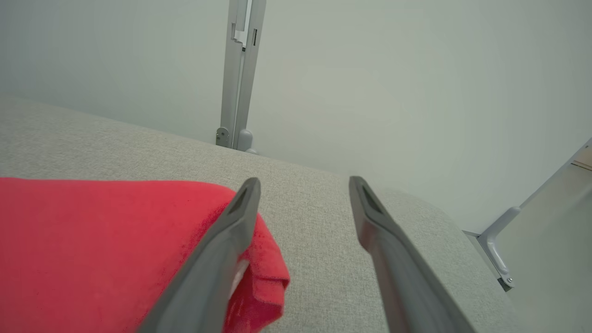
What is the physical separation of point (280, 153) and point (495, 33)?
0.452 m

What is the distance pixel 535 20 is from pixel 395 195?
0.386 meters

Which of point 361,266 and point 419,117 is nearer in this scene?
point 361,266

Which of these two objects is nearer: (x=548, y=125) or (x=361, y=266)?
(x=361, y=266)

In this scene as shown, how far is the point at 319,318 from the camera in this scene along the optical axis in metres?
0.184

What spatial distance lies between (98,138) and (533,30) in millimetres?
698

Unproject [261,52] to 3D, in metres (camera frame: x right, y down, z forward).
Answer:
(-0.065, -0.213, 0.424)

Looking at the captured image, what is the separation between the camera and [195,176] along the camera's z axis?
0.271 m

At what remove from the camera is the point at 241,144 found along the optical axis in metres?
0.523

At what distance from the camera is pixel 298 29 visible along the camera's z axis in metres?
0.400

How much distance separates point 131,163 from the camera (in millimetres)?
261

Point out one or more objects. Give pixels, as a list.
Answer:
- garment [92, 240]

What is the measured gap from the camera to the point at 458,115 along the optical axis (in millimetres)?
448

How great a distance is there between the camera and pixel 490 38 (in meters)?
0.376

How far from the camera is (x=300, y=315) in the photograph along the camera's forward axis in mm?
182

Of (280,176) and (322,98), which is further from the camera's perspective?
(322,98)

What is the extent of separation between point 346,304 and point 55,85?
74.1cm

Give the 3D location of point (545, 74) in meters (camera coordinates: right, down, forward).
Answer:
(0.470, -0.173, 0.402)
